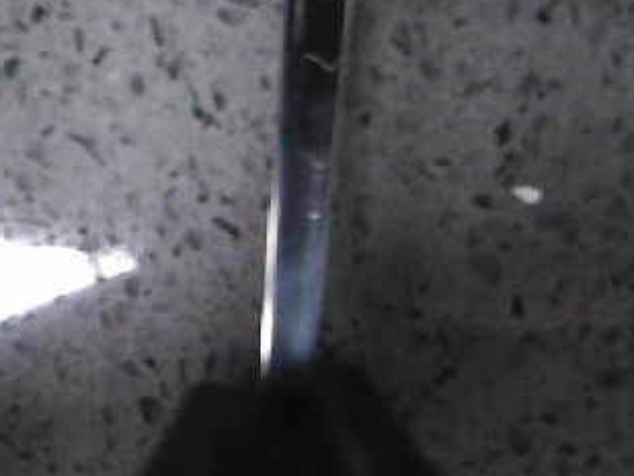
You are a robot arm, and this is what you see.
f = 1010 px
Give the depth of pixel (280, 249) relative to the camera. About 0.118 m
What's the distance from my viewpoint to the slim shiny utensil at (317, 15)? About 0.114 m
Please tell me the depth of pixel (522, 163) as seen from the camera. About 0.121 m
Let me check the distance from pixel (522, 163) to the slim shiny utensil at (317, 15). About 0.030 m
